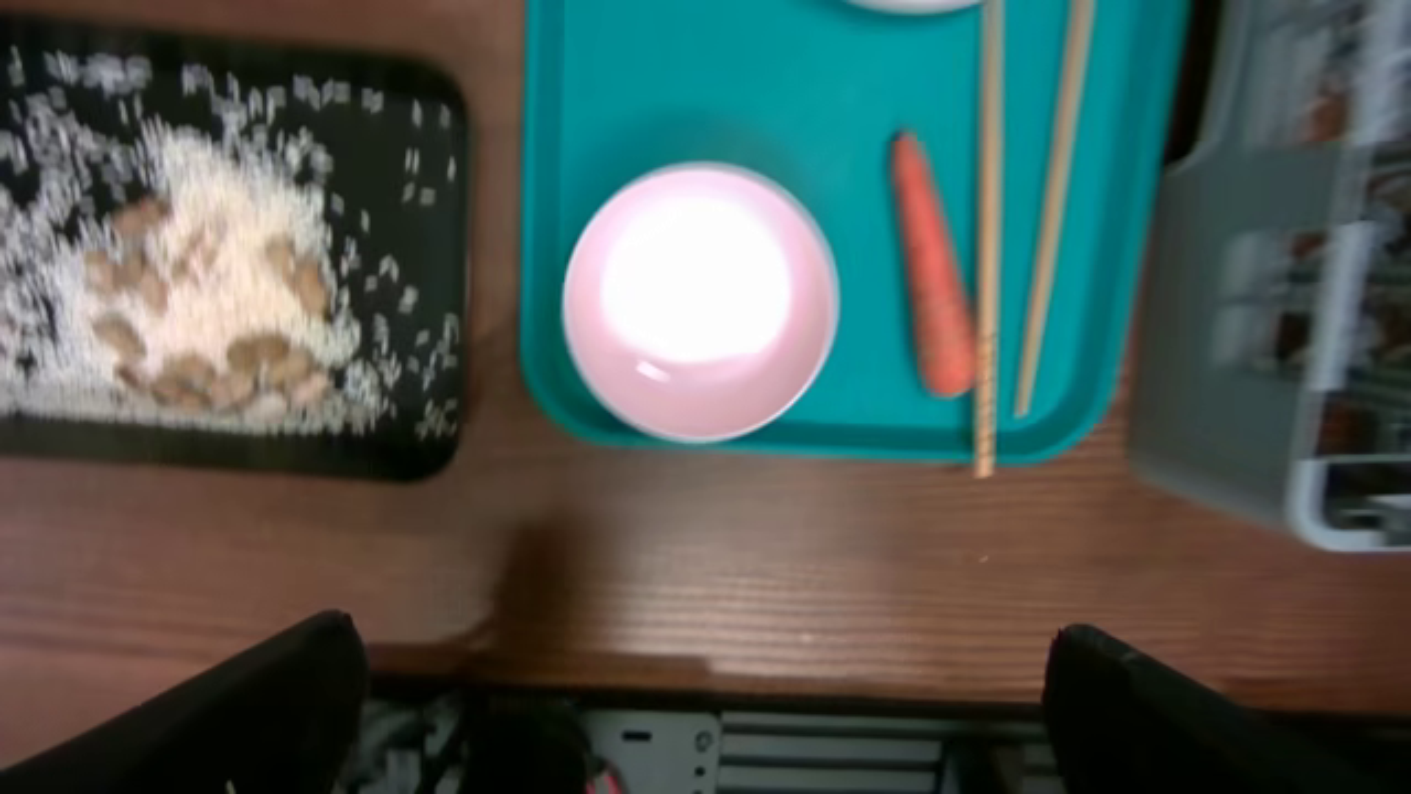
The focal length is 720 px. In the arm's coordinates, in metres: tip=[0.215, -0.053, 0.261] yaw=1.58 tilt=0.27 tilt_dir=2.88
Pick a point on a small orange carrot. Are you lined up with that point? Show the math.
Small orange carrot: pixel (942, 329)
Going straight down, the gripper lands at: (666, 366)
Offset right in the picture ≈ 0.132 m
Offset up in the picture ≈ 0.020 m
Picture right, in the arm's axes = (cos(yaw), sin(yaw)) = (cos(1.58), sin(1.58)) = (-0.009, 1.000)
Picture up, in the arm's axes = (-sin(yaw), cos(yaw)) = (-1.000, -0.009)
Move = offset right × picture right + offset up × picture up = 0.132 × (-0.009, 1.000) + 0.020 × (-1.000, -0.009) = (-0.021, 0.132) m
Goal = tip + move = (0.215, -0.053) + (-0.021, 0.132) = (0.194, 0.079) m
Distance to move = √((-0.021)² + 0.132²) = 0.134 m
Lined up (within 0.02 m)? 0.134 ≥ 0.02, so no
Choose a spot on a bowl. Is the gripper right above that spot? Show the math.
Bowl: pixel (702, 276)
Going straight down, the gripper lands at: (666, 366)
Offset right in the picture ≈ 0.017 m
Offset up in the picture ≈ 0.043 m
Picture right, in the arm's axes = (cos(yaw), sin(yaw)) = (cos(1.58), sin(1.58)) = (-0.009, 1.000)
Picture up, in the arm's axes = (-sin(yaw), cos(yaw)) = (-1.000, -0.009)
Move = offset right × picture right + offset up × picture up = 0.017 × (-0.009, 1.000) + 0.043 × (-1.000, -0.009) = (-0.043, 0.017) m
Goal = tip + move = (0.215, -0.053) + (-0.043, 0.017) = (0.172, -0.036) m
Distance to move = √((-0.043)² + 0.017²) = 0.046 m
Lined up (within 0.02 m)? 0.046 ≥ 0.02, so no
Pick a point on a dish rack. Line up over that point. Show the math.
Dish rack: pixel (1271, 406)
Going straight down, the gripper lands at: (666, 366)
Offset right in the picture ≈ 0.257 m
Offset up in the picture ≈ -0.007 m
Picture right, in the arm's axes = (cos(yaw), sin(yaw)) = (cos(1.58), sin(1.58)) = (-0.009, 1.000)
Picture up, in the arm's axes = (-sin(yaw), cos(yaw)) = (-1.000, -0.009)
Move = offset right × picture right + offset up × picture up = 0.257 × (-0.009, 1.000) + (-0.007) × (-1.000, -0.009) = (0.005, 0.257) m
Goal = tip + move = (0.215, -0.053) + (0.005, 0.257) = (0.220, 0.204) m
Distance to move = √(0.005² + 0.257²) = 0.257 m
Lined up already (within 0.02 m)? 0.257 ≥ 0.02, so no
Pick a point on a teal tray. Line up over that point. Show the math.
Teal tray: pixel (777, 87)
Going straight down, the gripper lands at: (666, 366)
Offset right in the picture ≈ 0.053 m
Offset up in the picture ≈ 0.133 m
Picture right, in the arm's axes = (cos(yaw), sin(yaw)) = (cos(1.58), sin(1.58)) = (-0.009, 1.000)
Picture up, in the arm's axes = (-sin(yaw), cos(yaw)) = (-1.000, -0.009)
Move = offset right × picture right + offset up × picture up = 0.053 × (-0.009, 1.000) + 0.133 × (-1.000, -0.009) = (-0.133, 0.052) m
Goal = tip + move = (0.215, -0.053) + (-0.133, 0.052) = (0.082, -0.001) m
Distance to move = √((-0.133)² + 0.052²) = 0.143 m
Lined up already (within 0.02 m)? 0.143 ≥ 0.02, so no
